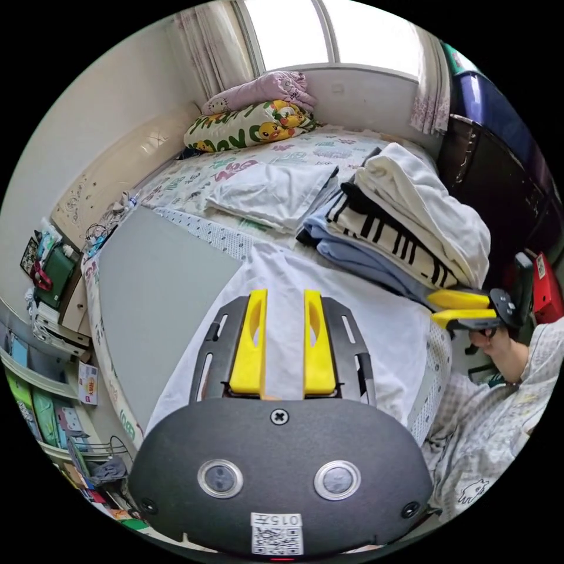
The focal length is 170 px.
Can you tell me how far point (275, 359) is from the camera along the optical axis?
0.873ft

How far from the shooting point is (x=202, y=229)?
19.47 inches

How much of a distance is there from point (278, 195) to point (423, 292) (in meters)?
0.46

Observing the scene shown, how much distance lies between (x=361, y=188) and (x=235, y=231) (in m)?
0.35

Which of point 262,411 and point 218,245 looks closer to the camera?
point 262,411

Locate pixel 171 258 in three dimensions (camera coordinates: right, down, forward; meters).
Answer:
(-0.362, -0.094, 0.456)

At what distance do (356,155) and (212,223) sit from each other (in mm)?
776

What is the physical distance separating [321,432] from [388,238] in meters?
0.33

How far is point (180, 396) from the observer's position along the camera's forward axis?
256 mm

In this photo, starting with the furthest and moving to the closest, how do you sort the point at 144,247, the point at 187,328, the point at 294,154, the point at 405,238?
the point at 294,154 → the point at 144,247 → the point at 187,328 → the point at 405,238

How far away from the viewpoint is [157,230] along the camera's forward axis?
0.59 metres

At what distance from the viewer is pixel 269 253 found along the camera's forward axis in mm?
378

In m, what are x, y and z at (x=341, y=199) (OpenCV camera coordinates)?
(0.123, -0.186, 0.307)

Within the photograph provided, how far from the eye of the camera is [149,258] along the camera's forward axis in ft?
1.61

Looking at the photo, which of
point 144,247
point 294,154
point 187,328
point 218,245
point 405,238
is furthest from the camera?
point 294,154

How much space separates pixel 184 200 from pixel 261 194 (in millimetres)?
492

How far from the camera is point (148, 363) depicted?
30.3 cm

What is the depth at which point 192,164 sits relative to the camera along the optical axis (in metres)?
1.02

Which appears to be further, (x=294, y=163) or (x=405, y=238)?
(x=294, y=163)

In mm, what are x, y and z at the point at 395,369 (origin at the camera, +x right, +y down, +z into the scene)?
(195, 143, 228)

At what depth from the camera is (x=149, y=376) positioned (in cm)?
28.8

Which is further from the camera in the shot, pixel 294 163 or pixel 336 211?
pixel 294 163

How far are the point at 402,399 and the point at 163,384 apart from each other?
48.4 centimetres
